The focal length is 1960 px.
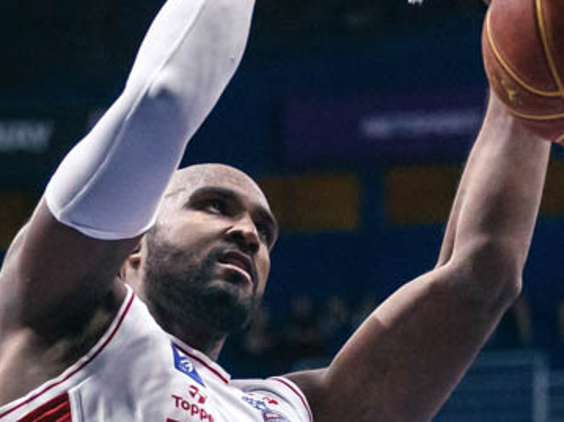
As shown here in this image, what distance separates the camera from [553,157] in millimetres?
21294

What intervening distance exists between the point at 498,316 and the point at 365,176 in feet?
60.9

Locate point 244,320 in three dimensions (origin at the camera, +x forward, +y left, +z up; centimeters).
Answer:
(329, 6, -18)

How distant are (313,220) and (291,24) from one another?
7.39ft

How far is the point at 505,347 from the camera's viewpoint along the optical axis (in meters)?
20.0

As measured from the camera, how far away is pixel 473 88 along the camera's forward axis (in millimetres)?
21343

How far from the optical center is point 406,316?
356cm

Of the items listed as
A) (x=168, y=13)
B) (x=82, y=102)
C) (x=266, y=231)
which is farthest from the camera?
(x=82, y=102)

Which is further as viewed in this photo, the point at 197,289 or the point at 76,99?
the point at 76,99

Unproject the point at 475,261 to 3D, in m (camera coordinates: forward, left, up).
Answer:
(3.56, -0.35, -0.09)

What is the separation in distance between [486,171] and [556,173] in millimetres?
18181

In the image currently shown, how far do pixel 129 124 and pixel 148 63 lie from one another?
0.11 m

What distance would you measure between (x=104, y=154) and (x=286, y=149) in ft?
62.7

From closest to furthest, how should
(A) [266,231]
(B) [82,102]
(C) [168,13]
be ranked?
(C) [168,13]
(A) [266,231]
(B) [82,102]

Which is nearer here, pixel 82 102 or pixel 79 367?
pixel 79 367

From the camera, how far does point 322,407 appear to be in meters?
3.54

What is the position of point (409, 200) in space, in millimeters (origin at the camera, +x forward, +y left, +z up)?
(22119, -1441, 125)

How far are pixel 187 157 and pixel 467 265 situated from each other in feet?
55.1

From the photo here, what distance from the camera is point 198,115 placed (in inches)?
111

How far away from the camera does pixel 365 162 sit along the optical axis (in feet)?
70.8

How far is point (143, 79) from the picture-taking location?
2.77 metres

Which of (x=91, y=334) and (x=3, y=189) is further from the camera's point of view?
(x=3, y=189)

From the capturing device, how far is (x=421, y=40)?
71.2 ft
